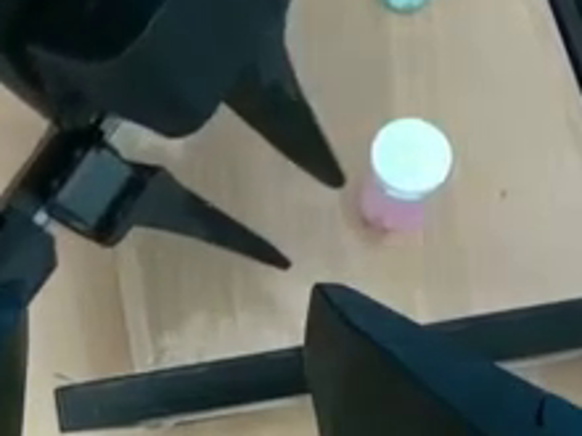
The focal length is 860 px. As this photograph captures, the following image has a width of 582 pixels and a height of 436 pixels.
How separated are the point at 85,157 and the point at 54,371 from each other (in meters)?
0.164

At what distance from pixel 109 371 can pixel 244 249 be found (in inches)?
4.85

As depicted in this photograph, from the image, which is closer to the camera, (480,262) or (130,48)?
(130,48)

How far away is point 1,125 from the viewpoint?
0.410 meters

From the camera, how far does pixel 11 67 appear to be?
231mm

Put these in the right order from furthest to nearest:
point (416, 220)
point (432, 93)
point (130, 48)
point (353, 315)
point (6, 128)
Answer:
point (6, 128)
point (432, 93)
point (416, 220)
point (130, 48)
point (353, 315)

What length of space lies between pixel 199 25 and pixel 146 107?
0.078ft

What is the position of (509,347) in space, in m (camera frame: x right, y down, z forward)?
(0.048, 0.029, 0.213)

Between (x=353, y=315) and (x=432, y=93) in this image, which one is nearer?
(x=353, y=315)

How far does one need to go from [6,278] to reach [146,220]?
49 mm

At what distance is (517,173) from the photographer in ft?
1.208

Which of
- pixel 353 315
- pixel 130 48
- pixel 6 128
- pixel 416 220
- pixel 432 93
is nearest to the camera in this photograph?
pixel 353 315

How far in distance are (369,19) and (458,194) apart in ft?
0.277

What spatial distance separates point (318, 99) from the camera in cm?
37.3

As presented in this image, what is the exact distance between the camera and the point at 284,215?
359mm

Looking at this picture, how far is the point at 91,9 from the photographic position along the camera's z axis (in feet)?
0.685

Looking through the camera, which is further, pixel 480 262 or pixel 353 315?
pixel 480 262

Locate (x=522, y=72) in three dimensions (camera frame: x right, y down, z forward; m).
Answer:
(0.092, -0.060, 0.379)

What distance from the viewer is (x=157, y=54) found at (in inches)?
7.86

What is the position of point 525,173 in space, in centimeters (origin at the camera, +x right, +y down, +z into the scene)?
(8.9, -1.8, 36.8)

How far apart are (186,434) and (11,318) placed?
29.8 centimetres

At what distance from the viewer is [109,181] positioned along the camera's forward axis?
10.03 inches

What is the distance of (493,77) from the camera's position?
37.8 centimetres
